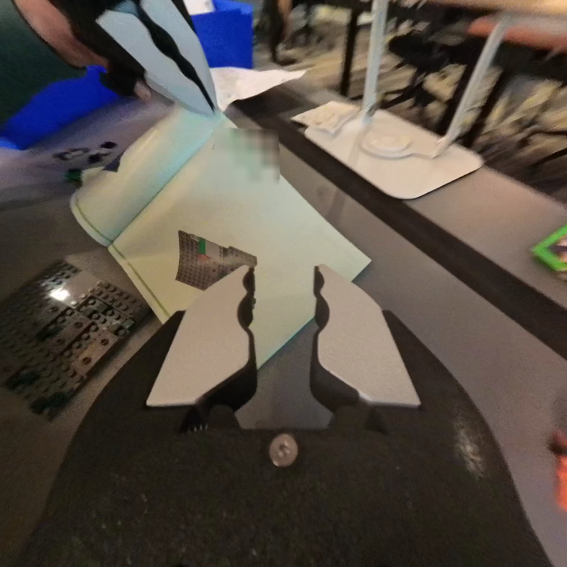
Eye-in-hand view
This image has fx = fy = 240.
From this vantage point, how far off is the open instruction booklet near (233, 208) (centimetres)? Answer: Around 25.9 cm.
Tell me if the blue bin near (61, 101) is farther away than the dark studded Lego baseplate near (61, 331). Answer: Yes.
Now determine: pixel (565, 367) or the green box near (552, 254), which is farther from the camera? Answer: The green box near (552, 254).
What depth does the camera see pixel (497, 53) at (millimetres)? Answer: Around 1032 mm.
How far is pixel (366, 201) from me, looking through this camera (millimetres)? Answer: Around 290 mm.
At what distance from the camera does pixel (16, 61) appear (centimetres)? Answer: Around 23.0 cm.
